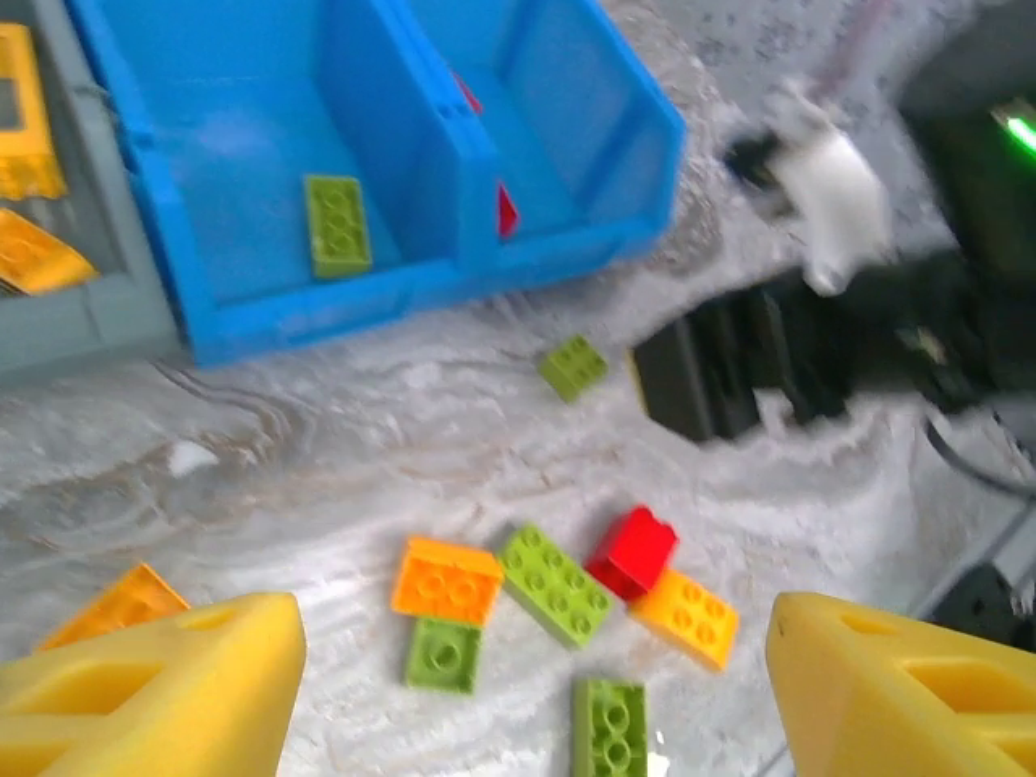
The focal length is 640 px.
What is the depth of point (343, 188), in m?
0.397
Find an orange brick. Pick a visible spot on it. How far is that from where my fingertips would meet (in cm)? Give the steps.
Where the fingertips would meet: pixel (534, 628), depth ≈ 9.3 cm
Orange brick: pixel (447, 581), depth ≈ 30.9 cm
Forward = object depth - fingertip depth = 30.9 - 9.3 = 21.6 cm
Right of the fingertips ≈ -3.9 cm
Down from the fingertips ≈ 5.9 cm
Total distance = √(forward² + right² + down²) = √(21.6² + (-3.9)² + 5.9²) = 22.7 cm
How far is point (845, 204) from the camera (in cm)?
24.6
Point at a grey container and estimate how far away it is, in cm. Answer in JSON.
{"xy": [99, 322], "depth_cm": 27.8}
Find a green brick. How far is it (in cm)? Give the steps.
Pixel: (547, 583)
Edge pixels: (505, 546), (598, 629)
Size in pixels = √((598 - 505)² + (629 - 546)²) = 125 px
Actual size ≈ 6.4 cm
Distance = focal length · actual size / size in pixels = 640 · 6.4 / 125 = 32.8 cm
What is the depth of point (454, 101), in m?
0.331
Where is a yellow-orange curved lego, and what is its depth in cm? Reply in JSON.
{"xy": [29, 170], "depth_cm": 32.9}
